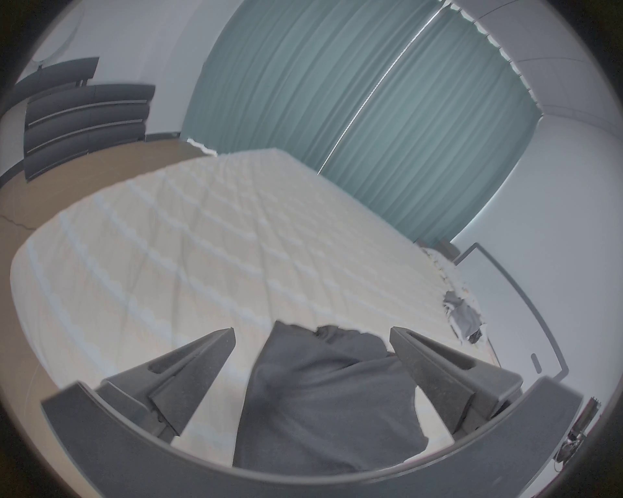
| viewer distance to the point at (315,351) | 21 cm |
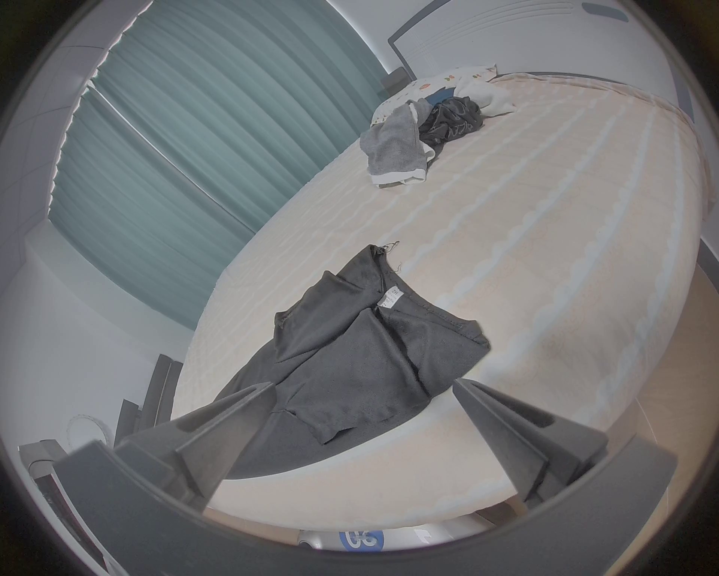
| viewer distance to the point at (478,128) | 32 cm |
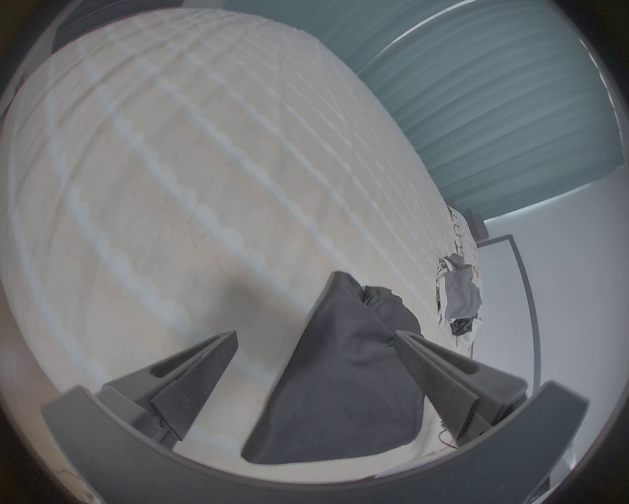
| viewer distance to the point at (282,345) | 15 cm |
